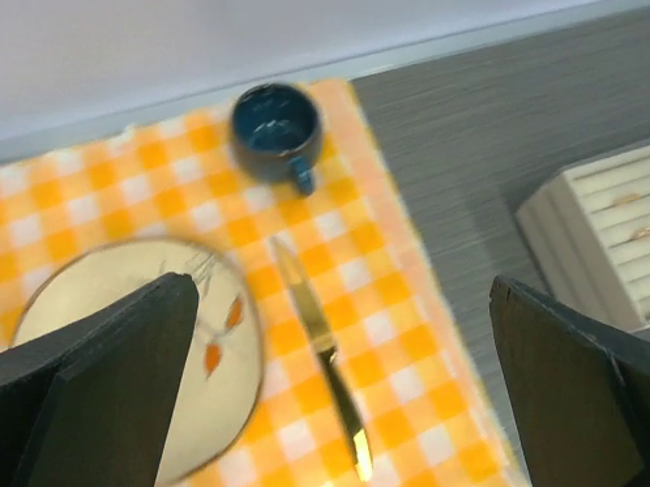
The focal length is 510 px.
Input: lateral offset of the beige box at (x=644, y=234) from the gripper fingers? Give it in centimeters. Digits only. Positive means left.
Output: -23.6
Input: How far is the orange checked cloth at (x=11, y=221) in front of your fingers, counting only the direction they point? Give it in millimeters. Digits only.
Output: 213
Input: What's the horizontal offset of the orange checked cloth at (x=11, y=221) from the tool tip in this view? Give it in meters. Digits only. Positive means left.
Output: +0.302
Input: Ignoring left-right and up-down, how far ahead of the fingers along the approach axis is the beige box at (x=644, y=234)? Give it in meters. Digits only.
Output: 0.168
